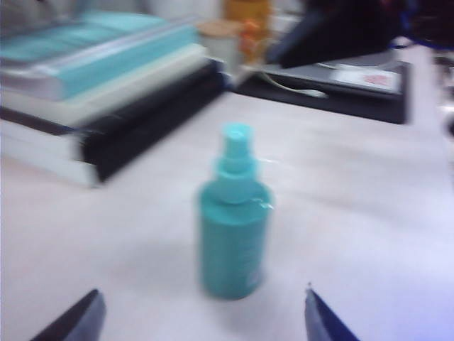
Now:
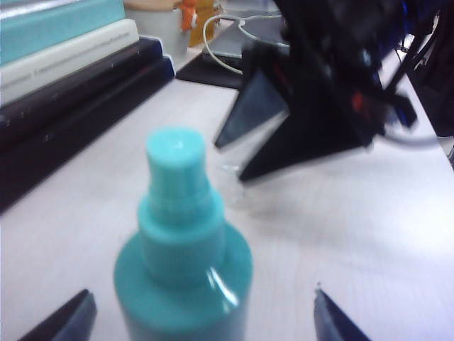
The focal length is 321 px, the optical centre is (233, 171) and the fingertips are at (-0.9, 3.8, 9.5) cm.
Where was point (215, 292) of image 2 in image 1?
[250, 210]
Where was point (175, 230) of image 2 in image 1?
[234, 174]
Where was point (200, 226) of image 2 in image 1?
[245, 173]
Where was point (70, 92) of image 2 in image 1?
[156, 98]
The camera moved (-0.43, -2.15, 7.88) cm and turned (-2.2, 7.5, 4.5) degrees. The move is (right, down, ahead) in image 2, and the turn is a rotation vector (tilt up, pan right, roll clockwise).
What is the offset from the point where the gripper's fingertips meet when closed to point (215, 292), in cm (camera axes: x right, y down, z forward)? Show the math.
In image 1: (250, 210)
Lens distortion: small
Without the rotation = (250, 210) rotated by (2.2, -7.5, -4.5) degrees = (210, 198)
Disparity in y = 198 − 292 = -94 px
Pixels from centre = 198 − 171 = 27 px
Depth = (focal length × move down − pixels from centre × move ahead) / disparity = (321 × (-2.15) − 27 × 7.88) / (-94) = (-690.15 − 212.76) / (-94) = -902.91 / (-94) = 9.6 cm
Right of the camera = (x − centre x) × depth / focal length = (215 − 233) × 9.6 / 321 = -0.5 cm
Down from the camera = (y − centre y) × depth / focal length = (292 − 171) × 9.6 / 321 = 3.6 cm
Offset = (right, down, depth) − fingertips = (-0.5, 3.6, 9.6) − (-0.9, 3.8, 9.5) = (0.4, -0.2, 0.1) cm
Between the fingers? yes
